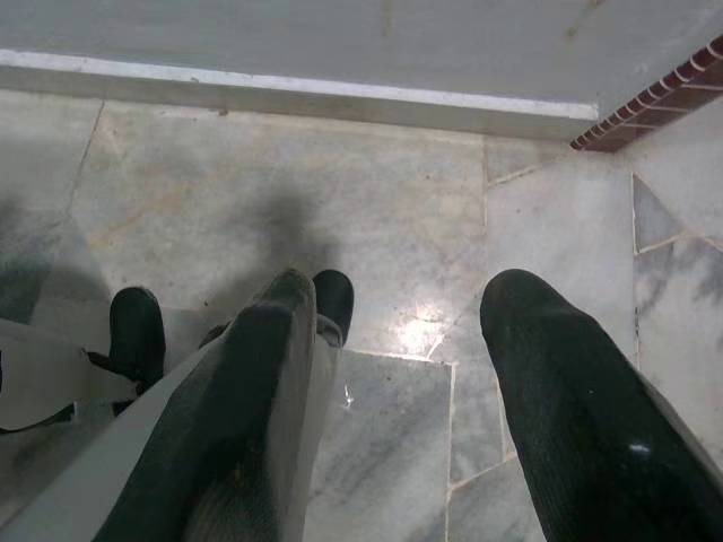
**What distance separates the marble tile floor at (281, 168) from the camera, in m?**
around 0.658 m

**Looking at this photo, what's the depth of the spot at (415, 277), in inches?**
around 25.7 in

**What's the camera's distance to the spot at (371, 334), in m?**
around 0.650 m

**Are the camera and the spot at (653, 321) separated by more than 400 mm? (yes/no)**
yes

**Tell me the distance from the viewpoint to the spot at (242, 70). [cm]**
around 56.4 cm

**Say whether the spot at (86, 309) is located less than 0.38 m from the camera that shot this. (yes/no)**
no

